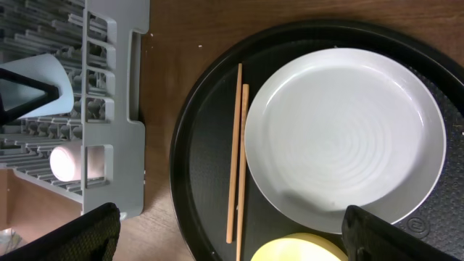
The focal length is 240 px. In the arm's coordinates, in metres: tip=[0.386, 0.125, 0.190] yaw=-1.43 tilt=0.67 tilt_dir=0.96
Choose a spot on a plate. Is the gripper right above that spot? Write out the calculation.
Plate: at (345, 138)
Spot straight below the gripper: (317, 162)
Gap right in the image ≈ 0.028 m
Gap up in the image ≈ 0.028 m
Image right, in the arm's axes = (cos(yaw), sin(yaw)) = (cos(-1.43), sin(-1.43)) = (0.140, -0.990)
Image up, in the arm's axes = (-sin(yaw), cos(yaw)) = (0.990, 0.140)
Move = gap right · image right + gap up · image up = 0.028 · (0.140, -0.990) + 0.028 · (0.990, 0.140) = (0.032, -0.024) m
Target = tip + move = (0.386, 0.125) + (0.032, -0.024) = (0.418, 0.101) m
Length of the move = √(0.032² + (-0.024)²) = 0.040 m
Lined up (within 0.02 m)? 0.040 ≥ 0.02, so no
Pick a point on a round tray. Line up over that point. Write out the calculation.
Round tray: at (201, 138)
Spot straight below the gripper: (317, 162)
Gap right in the image ≈ -0.163 m
Gap up in the image ≈ 0.024 m
Image right, in the arm's axes = (cos(yaw), sin(yaw)) = (cos(-1.43), sin(-1.43)) = (0.140, -0.990)
Image up, in the arm's axes = (-sin(yaw), cos(yaw)) = (0.990, 0.140)
Move = gap right · image right + gap up · image up = -0.163 · (0.140, -0.990) + 0.024 · (0.990, 0.140) = (0.001, 0.165) m
Target = tip + move = (0.386, 0.125) + (0.001, 0.165) = (0.387, 0.290) m
Length of the move = √(0.001² + 0.165²) = 0.165 m
Lined up already (within 0.02 m)? 0.165 ≥ 0.02, so no
